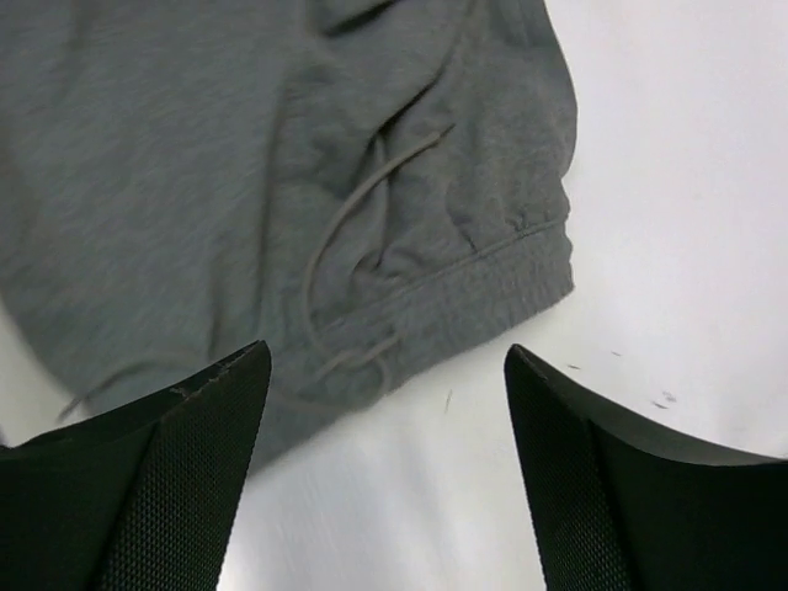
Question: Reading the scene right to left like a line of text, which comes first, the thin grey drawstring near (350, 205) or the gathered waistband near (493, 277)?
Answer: The gathered waistband.

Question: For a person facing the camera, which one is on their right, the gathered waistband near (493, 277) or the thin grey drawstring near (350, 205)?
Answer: The thin grey drawstring.

